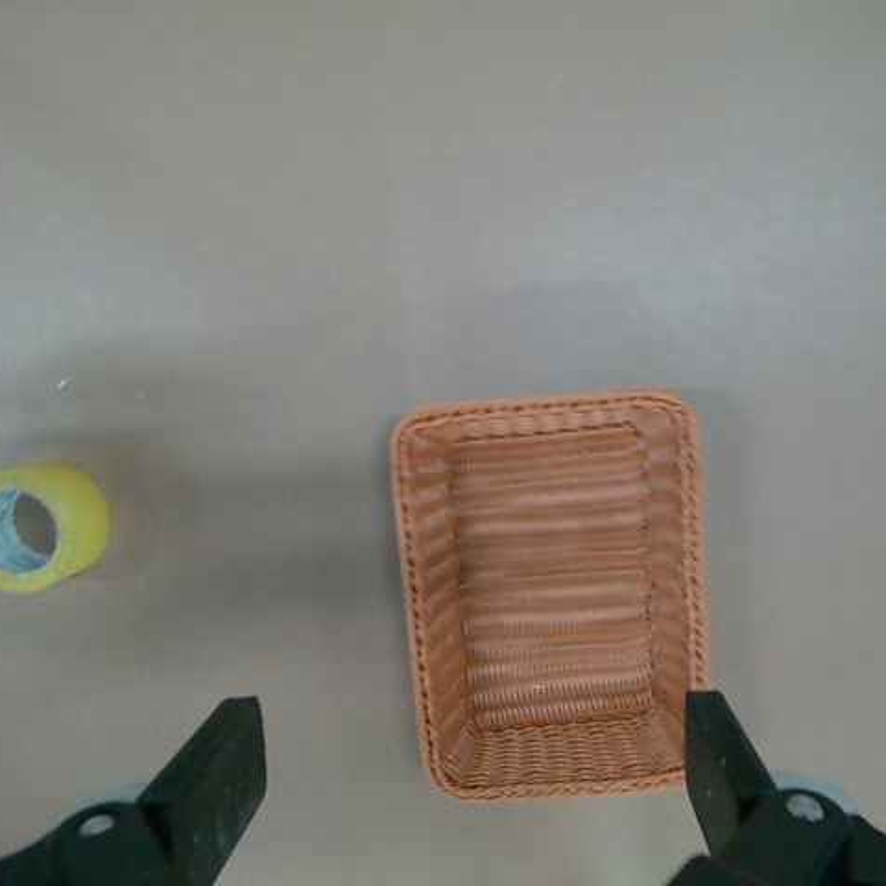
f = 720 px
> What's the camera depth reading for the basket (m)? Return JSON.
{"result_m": 0.633}
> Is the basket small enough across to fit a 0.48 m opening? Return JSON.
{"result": true}
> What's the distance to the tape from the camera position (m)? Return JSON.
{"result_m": 0.657}
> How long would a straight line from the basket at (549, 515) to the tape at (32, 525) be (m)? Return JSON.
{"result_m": 0.479}
